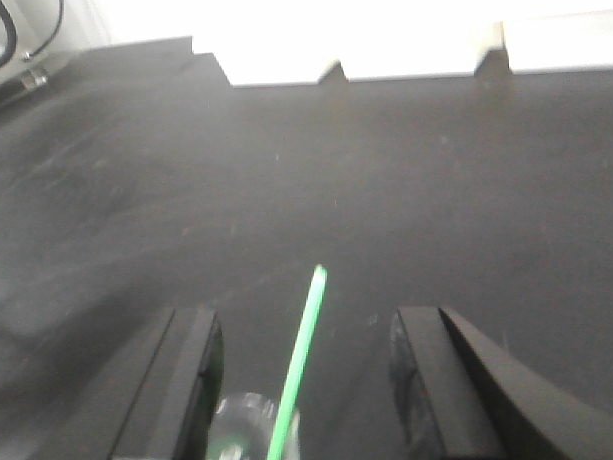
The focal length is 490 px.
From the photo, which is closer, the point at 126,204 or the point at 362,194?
the point at 362,194

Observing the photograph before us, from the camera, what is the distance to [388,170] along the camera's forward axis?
0.347 meters

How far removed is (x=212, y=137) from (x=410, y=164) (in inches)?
8.77

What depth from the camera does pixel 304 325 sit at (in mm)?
160

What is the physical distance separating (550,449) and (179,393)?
2.45 inches

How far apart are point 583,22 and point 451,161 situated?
5.26 inches

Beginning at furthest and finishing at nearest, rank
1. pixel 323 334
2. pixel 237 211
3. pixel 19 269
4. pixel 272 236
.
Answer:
pixel 19 269 > pixel 237 211 > pixel 272 236 > pixel 323 334

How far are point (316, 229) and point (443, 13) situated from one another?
19.9 cm

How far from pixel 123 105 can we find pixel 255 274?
45.4 cm

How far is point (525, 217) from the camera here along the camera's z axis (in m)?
0.272

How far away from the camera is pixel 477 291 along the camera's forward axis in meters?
0.244

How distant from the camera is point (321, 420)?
0.713 ft

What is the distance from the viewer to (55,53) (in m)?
0.986

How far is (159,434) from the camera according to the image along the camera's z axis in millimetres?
81

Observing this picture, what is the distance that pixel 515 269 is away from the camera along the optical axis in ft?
0.811

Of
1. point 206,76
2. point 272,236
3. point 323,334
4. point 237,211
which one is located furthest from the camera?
point 206,76

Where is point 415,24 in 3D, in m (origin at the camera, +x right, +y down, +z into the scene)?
(0.087, -0.164, 0.391)

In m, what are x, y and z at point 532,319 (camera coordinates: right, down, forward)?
(0.101, 0.040, 0.223)

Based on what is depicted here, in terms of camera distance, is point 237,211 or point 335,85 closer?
point 237,211

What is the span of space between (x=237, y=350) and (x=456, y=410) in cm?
19.0

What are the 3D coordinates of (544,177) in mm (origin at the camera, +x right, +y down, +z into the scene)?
(140, -31, 292)

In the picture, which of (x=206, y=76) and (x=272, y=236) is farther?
(x=206, y=76)

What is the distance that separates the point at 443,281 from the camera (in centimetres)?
25.6
